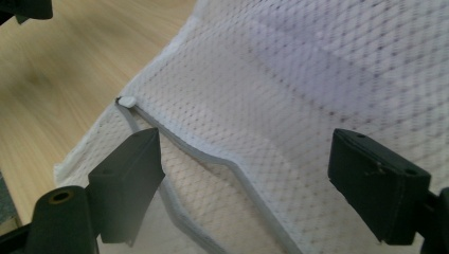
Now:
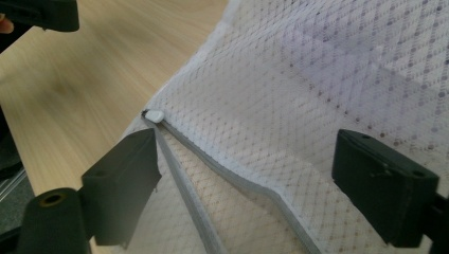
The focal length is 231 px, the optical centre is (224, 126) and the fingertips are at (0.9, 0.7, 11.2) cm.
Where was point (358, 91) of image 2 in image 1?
[311, 75]
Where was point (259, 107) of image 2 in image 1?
[224, 91]
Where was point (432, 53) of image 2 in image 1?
[369, 41]
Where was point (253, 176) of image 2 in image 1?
[216, 150]
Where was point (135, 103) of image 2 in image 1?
[110, 92]
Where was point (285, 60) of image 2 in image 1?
[244, 47]
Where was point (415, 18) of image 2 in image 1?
[346, 8]
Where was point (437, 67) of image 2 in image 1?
[373, 52]
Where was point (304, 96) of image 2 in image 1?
[261, 79]
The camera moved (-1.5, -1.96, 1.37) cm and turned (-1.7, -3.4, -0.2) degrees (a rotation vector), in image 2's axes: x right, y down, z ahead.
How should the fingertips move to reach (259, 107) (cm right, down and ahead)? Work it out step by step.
Same point in image 1: (224, 91)
Lens distortion: small
With the camera's turn undone = (224, 91) rotated by (1.7, 3.4, 0.2) degrees = (238, 84)
Parallax in y = 84 - 107 = -23 px
Pixels from centre = 84 - 126 = -42 px
Depth = (focal length · move down - pixels from centre · move ahead) / parallax = (231 · (-1.96) - (-42) · 1.37) / (-23) = (-452.76 - (-57.54)) / (-23) = -395.22 / (-23) = 17.2 cm
Right of the camera = (x - centre x) · depth / focal length = (259 - 224) · 17.2 / 231 = 2.6 cm
Down from the camera = (y - centre y) · depth / focal length = (107 - 126) · 17.2 / 231 = -1.4 cm
Offset = (right, down, depth) - fingertips = (2.6, -1.4, 17.2) - (0.9, 0.7, 11.2) = (1.7, -2.1, 6.0) cm
Between the fingers? no
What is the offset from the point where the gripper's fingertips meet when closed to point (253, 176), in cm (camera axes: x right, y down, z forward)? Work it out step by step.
Same point in image 1: (216, 150)
Lens distortion: small
With the camera's turn undone = (216, 150) rotated by (1.7, 3.4, 0.2) degrees = (230, 143)
Parallax in y = 143 - 176 = -33 px
Pixels from centre = 143 - 126 = 17 px
Depth = (focal length · move down - pixels from centre · move ahead) / parallax = (231 · (-1.96) - 17 · 1.37) / (-33) = (-452.76 - 23.29) / (-33) = -476.05 / (-33) = 14.4 cm
Right of the camera = (x - centre x) · depth / focal length = (253 - 224) · 14.4 / 231 = 1.8 cm
Down from the camera = (y - centre y) · depth / focal length = (176 - 126) · 14.4 / 231 = 3.1 cm
Offset = (right, down, depth) - fingertips = (1.8, 3.1, 14.4) - (0.9, 0.7, 11.2) = (0.9, 2.4, 3.2) cm
Between the fingers? no
